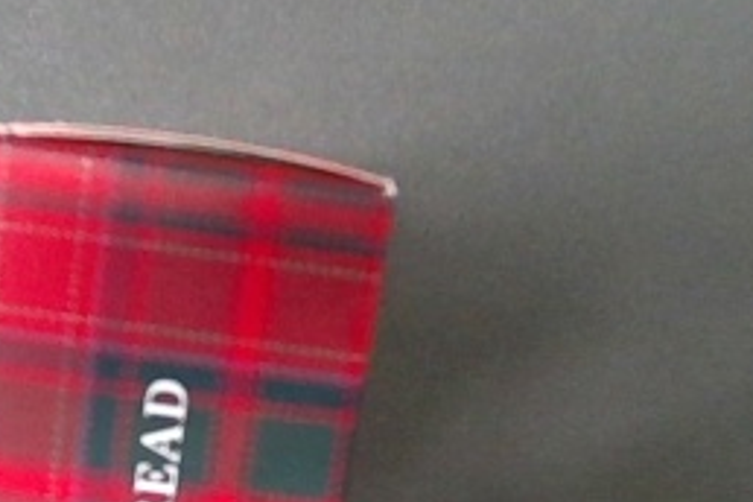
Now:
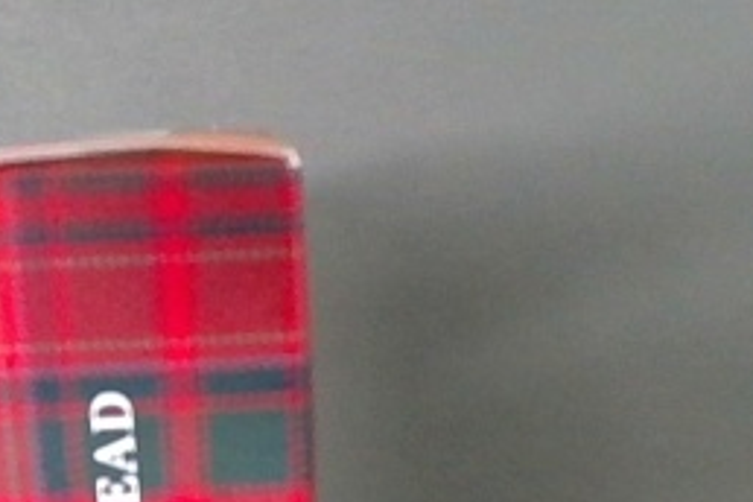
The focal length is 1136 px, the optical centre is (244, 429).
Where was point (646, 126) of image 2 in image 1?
out of view
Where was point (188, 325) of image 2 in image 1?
moved
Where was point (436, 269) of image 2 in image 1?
[650, 274]
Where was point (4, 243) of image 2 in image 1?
moved
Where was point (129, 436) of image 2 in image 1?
moved
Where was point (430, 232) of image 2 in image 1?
[636, 211]
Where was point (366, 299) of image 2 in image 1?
[535, 333]
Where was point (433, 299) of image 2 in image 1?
[648, 324]
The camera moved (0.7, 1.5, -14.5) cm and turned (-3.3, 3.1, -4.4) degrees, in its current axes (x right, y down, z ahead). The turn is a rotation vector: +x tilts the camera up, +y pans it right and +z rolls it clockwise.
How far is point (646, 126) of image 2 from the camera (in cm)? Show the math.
Same point in image 1: out of view, so can't triangulate
Depth ≈ 35.2 cm
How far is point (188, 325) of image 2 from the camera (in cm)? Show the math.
Same point in image 1: it moved, so can't triangulate
Depth ≈ 10.4 cm
